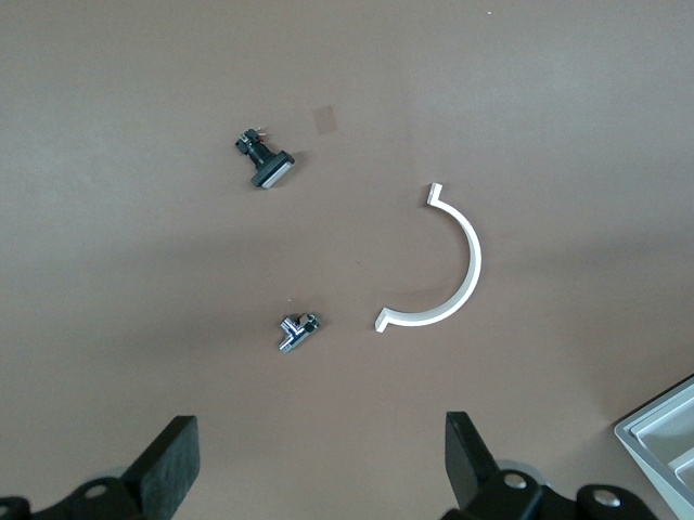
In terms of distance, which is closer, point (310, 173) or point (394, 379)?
point (310, 173)

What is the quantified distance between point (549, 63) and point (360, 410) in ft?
1.585

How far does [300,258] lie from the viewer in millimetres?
519

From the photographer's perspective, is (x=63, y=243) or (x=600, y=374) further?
(x=600, y=374)

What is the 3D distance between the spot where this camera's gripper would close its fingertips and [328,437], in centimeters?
45.0

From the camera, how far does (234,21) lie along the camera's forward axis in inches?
17.98

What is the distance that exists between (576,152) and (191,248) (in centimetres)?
47.5

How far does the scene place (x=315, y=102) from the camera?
0.477 m

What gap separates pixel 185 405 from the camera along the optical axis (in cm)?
56.6

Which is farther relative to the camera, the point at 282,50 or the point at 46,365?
the point at 46,365

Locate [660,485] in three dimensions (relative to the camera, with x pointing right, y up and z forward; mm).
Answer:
(400, -285, 538)

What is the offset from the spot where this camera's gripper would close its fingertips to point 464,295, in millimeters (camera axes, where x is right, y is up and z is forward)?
(150, 25, 349)

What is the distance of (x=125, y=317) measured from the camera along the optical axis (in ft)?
1.760

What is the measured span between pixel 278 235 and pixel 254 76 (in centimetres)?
18.3

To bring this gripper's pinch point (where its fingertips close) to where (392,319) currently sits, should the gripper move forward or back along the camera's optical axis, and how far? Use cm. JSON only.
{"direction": "forward", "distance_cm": 35.7}

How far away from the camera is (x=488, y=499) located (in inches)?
3.85

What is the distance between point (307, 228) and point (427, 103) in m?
0.201

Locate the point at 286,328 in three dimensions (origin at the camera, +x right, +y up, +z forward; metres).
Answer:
(-0.080, -0.080, 0.528)

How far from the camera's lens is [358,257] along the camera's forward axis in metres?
0.519

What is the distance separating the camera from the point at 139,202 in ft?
1.647

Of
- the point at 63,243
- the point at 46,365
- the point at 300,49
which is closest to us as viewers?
the point at 300,49

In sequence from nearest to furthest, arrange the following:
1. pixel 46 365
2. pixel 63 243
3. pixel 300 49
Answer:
pixel 300 49 → pixel 63 243 → pixel 46 365

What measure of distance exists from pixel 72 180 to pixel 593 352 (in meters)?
0.689

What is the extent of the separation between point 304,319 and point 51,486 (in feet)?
1.471

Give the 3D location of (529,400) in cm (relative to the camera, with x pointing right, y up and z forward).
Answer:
(24.3, -18.4, 56.6)

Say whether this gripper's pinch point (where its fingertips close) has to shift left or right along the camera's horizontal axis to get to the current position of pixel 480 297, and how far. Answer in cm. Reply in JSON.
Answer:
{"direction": "right", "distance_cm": 17.6}

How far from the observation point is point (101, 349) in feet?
1.793
